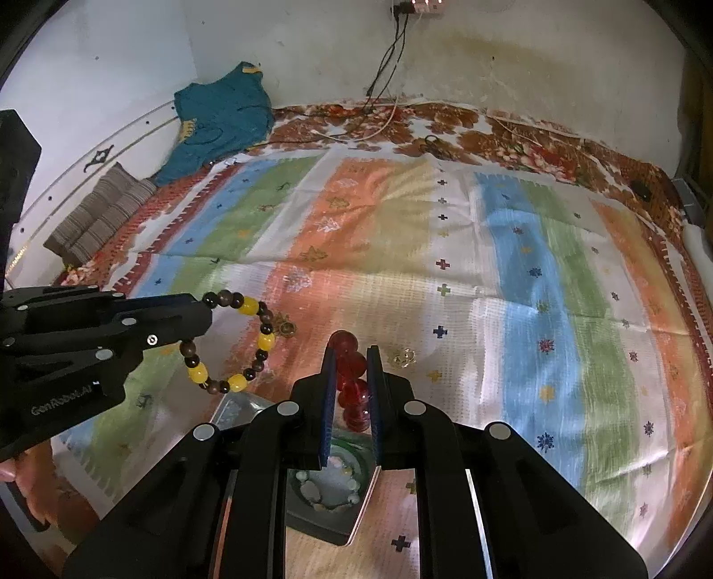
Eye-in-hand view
### Check which of the surface at (179, 244) and the surface at (590, 324) is farther from the camera.
The surface at (179, 244)

### Give the depth of the surface at (525, 228) relative to the camera. (in cm) A rough figure will do. Write numbers in words.
Forty-one centimetres

### depth of the surface at (304, 67)
(in cm) A rough figure will do. Write numbers in words.
Seventy-five centimetres

### Estimate how far from the lens the surface at (334, 514) is. (in cm) A rough figure will do. Write numbers in words.
Eighteen centimetres

### Identify whichever of the surface at (370, 60) and the surface at (330, 490) lies farther from the camera.
The surface at (370, 60)

